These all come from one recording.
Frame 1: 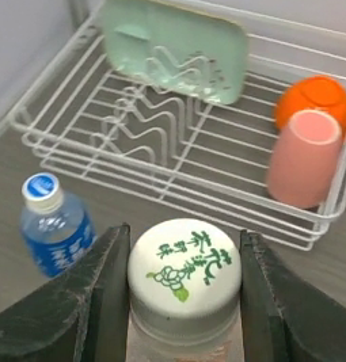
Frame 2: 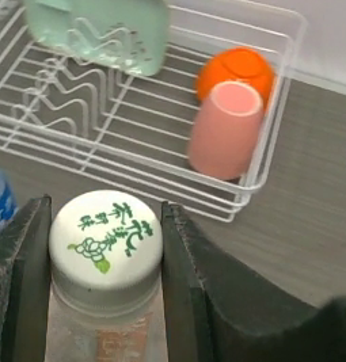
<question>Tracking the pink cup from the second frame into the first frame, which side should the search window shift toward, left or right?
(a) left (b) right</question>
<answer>b</answer>
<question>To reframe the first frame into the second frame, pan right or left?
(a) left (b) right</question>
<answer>b</answer>
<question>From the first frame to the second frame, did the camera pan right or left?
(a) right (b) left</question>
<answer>a</answer>
